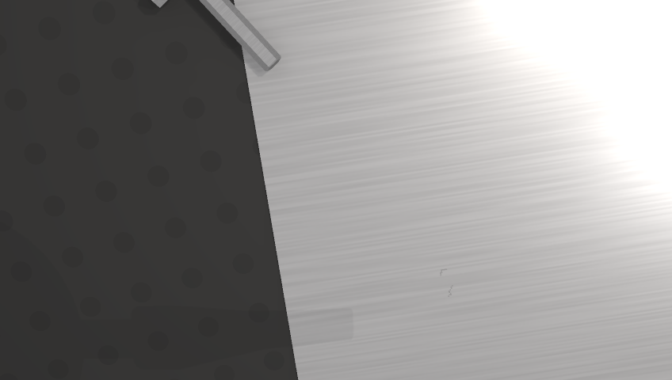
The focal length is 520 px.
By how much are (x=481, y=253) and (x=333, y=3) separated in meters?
0.088

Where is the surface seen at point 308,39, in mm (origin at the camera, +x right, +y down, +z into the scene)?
(-8, -44, 152)

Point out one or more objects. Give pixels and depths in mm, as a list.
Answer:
- hex key (241,32): 146 mm

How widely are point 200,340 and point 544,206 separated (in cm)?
11.5

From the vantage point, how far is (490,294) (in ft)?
0.534

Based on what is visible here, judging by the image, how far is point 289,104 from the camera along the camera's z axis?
6.06 inches

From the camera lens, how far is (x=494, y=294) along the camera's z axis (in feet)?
0.534

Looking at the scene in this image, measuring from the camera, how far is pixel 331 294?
0.162m

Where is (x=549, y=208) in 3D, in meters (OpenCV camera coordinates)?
(0.066, 0.006, 0.160)

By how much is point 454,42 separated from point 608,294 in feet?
0.304

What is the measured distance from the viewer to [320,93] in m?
0.154

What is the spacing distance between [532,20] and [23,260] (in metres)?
0.169

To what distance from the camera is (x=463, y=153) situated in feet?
0.515

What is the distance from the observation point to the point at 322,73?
153 mm

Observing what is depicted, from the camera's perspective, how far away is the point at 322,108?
0.506 ft
